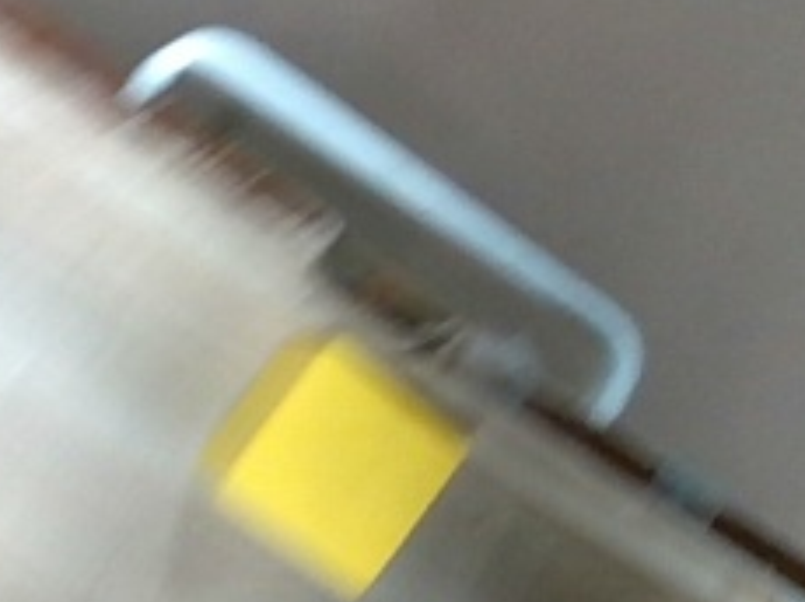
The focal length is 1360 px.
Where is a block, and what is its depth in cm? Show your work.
Position in the image: (334, 463)
Endpoints: (246, 396), (417, 524)
Size in pixels = √((417 − 246)² + (524 − 396)²) = 214 px
Real size ≈ 5.9 cm
Distance = focal length × real size ÷ size in pixels = 1360 × 5.9 ÷ 214 = 37.5 cm
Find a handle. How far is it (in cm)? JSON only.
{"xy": [411, 208], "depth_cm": 38.3}
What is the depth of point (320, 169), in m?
0.388
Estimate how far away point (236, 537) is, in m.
0.402
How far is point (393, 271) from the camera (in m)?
0.358
